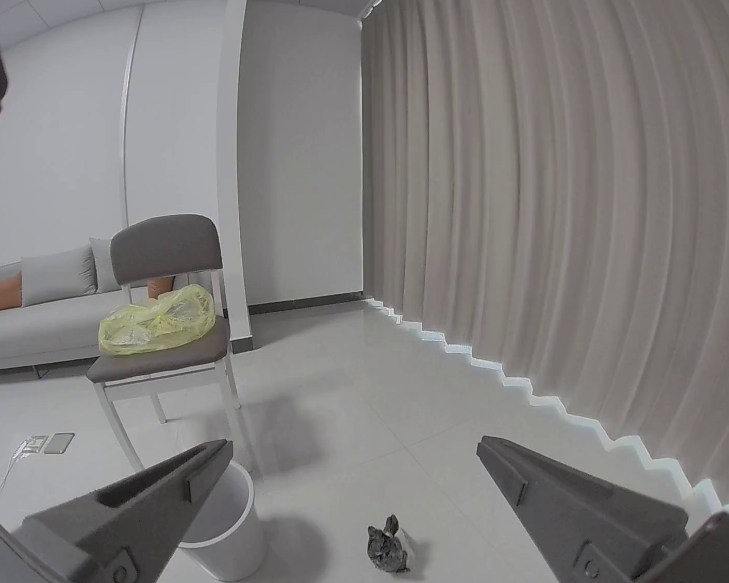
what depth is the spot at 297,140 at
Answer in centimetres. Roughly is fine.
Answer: around 208 centimetres
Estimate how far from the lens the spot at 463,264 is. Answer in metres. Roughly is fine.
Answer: around 1.47 metres
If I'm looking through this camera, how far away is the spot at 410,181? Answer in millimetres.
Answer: around 1759 millimetres
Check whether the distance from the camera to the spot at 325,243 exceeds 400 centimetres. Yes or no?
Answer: no
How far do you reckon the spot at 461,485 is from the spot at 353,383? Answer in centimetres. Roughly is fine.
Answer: around 69 centimetres
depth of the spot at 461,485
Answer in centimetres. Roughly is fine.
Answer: around 67 centimetres
